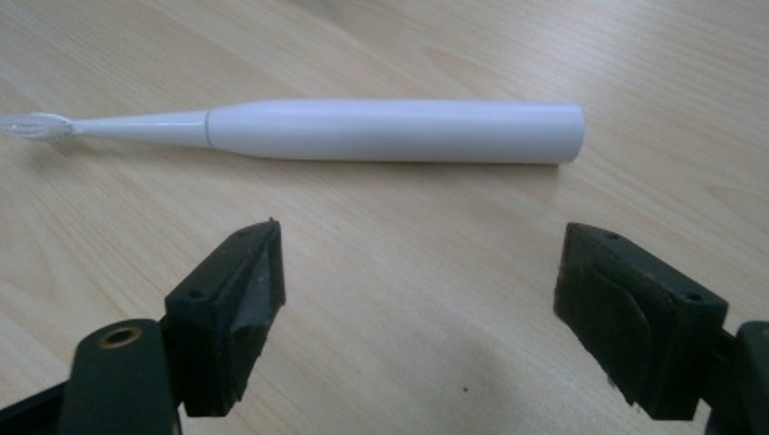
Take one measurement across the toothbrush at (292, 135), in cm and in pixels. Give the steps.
Real size ~ 2.4 cm
Edges: (292, 158), (293, 100)
Size in the image = sqrt((293 - 292)**2 + (158 - 100)**2) = 58 px
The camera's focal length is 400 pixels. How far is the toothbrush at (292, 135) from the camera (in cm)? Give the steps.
Depth = focal length * real size / size in the image = 400 * 2.4 / 58 = 16.6 cm
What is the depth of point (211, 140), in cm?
16.1
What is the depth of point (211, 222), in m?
0.156
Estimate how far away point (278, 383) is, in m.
0.127
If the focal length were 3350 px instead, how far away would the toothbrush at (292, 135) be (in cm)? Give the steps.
Depth = focal length * real size / size in the image = 3350 * 2.4 / 58 = 138.6 cm
